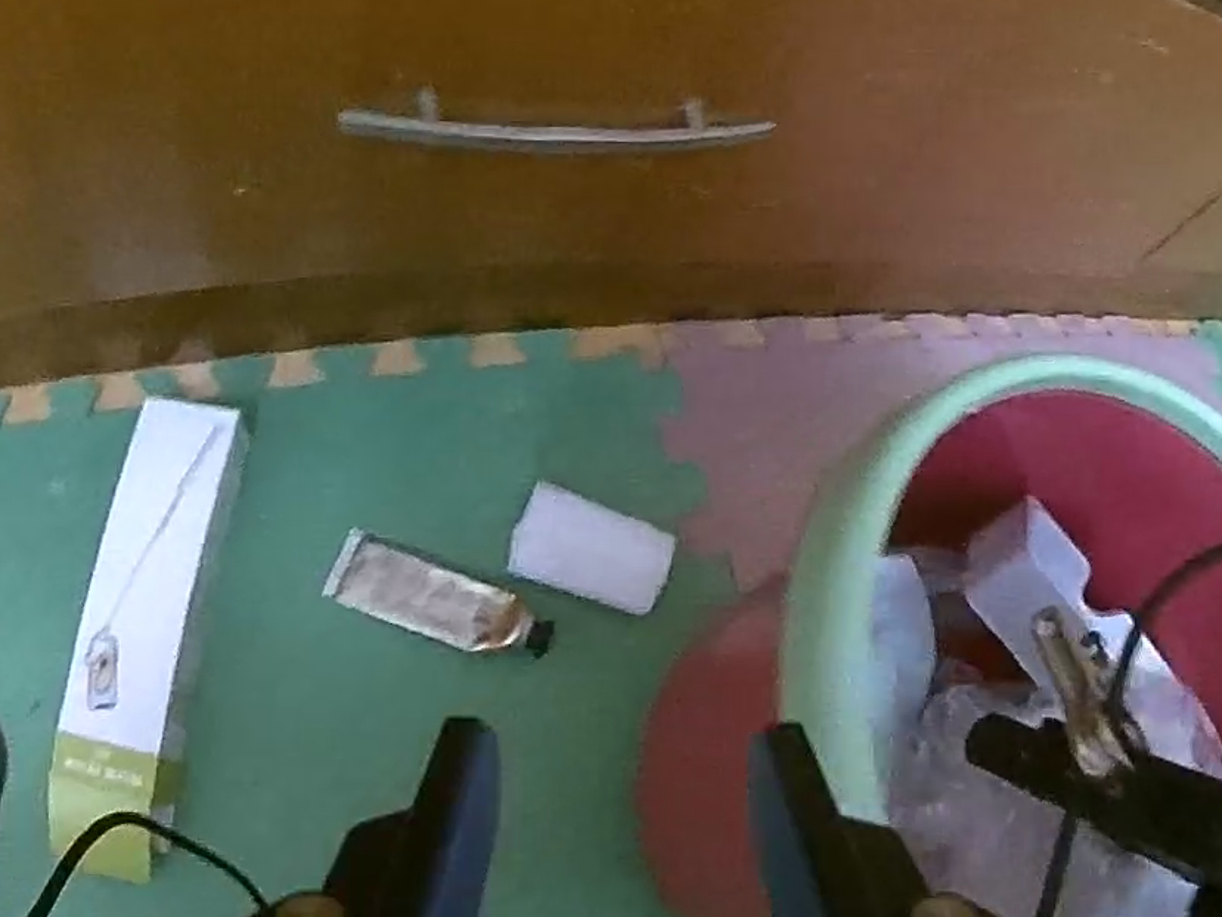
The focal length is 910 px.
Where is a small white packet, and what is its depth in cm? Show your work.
Location: (591, 550)
Edge pixels: (515, 524), (668, 578)
Apparent span = √((668 − 515)² + (578 − 524)²) = 162 px
Actual span ≈ 8.5 cm
Depth = focal length × actual span ÷ apparent span = 910 × 8.5 ÷ 162 = 47.7 cm
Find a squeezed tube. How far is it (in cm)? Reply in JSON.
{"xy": [440, 613], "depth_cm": 44.3}
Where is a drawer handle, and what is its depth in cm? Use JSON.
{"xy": [558, 138], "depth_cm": 28.7}
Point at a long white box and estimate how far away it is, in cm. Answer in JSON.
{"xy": [152, 628], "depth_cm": 37.0}
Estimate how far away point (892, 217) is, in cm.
40.1
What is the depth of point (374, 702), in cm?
42.7
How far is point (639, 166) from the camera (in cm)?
33.3
